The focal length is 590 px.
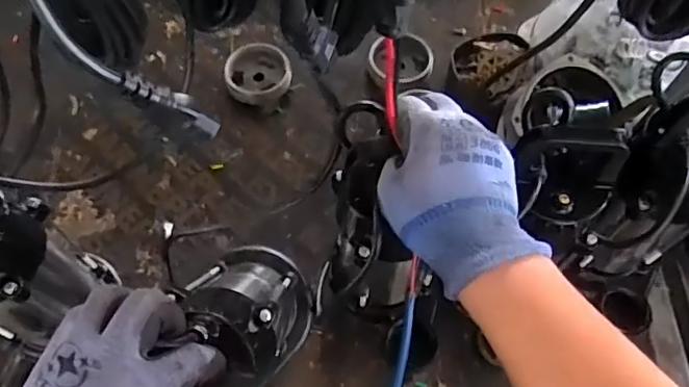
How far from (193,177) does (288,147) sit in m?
0.133

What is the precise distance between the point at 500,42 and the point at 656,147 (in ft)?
1.155

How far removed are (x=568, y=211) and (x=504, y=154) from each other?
0.097 m

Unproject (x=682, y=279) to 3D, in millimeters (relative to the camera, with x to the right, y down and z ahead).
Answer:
(409, 104, 708)

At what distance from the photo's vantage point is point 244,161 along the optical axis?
29.84 inches

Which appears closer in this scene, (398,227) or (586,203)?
(398,227)

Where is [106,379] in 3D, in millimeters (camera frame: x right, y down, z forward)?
(-132, 103, 325)

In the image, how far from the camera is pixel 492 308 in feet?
1.143

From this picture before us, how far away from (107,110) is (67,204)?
5.59 inches

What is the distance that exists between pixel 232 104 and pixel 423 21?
314 millimetres

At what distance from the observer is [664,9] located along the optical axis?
0.396 meters

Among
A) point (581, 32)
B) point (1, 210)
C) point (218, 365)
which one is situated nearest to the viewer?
point (218, 365)

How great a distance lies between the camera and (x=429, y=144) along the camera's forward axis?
37.5cm

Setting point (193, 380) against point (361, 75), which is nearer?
point (193, 380)

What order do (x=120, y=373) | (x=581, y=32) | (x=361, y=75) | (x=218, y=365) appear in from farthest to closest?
(x=361, y=75)
(x=581, y=32)
(x=218, y=365)
(x=120, y=373)

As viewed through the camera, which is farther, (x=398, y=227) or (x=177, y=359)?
(x=398, y=227)

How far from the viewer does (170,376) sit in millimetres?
335

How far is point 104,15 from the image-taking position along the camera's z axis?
0.425 meters

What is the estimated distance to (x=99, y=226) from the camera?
0.722 meters

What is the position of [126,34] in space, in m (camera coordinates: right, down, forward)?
(-0.167, -0.122, 0.448)

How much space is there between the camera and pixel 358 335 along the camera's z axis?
654 mm

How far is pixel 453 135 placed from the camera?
0.374 metres

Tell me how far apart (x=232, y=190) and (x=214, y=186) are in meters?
0.023
